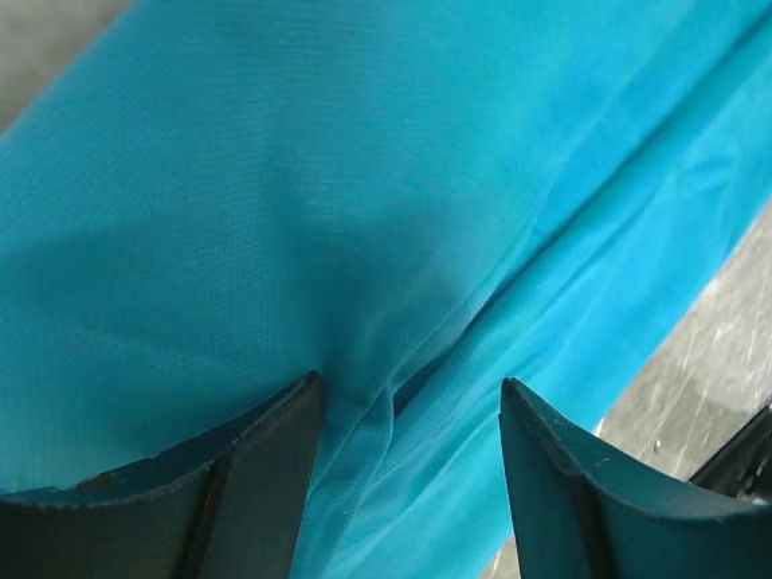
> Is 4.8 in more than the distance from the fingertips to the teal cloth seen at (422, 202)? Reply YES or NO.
YES
